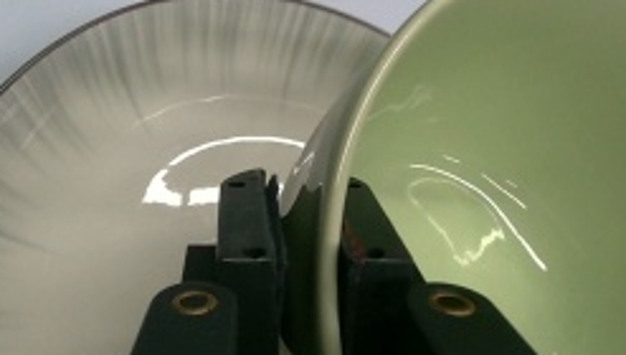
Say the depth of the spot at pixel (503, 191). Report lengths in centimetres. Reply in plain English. Approximately 17.1 cm.
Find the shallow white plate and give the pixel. (79, 201)
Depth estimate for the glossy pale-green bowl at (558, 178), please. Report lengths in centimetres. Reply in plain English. Looks like 16.1 cm.
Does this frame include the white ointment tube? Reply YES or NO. NO.
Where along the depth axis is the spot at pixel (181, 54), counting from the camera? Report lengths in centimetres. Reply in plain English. The depth is 15.8 cm.
